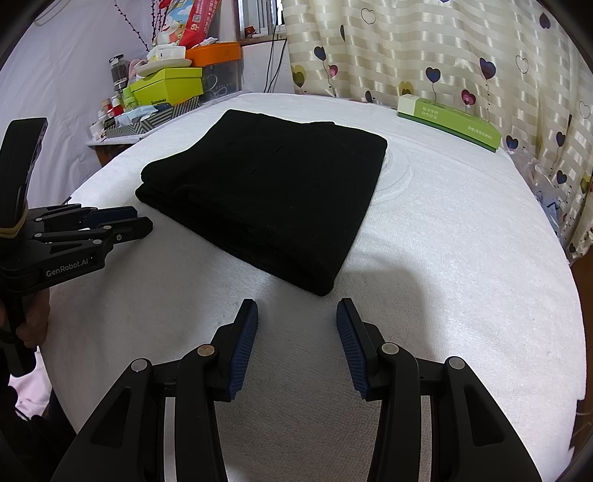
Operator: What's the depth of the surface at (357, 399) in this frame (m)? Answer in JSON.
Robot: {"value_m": 0.088}
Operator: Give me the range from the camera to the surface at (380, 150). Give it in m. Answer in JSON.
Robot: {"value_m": 0.220}
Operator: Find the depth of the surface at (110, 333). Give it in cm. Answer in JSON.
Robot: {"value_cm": 10.9}
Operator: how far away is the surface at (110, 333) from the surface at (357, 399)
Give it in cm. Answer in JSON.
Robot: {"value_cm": 15.6}
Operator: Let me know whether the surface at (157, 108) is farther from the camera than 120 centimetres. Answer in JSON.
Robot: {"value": false}
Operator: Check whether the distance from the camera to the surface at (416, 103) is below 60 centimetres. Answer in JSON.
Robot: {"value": true}
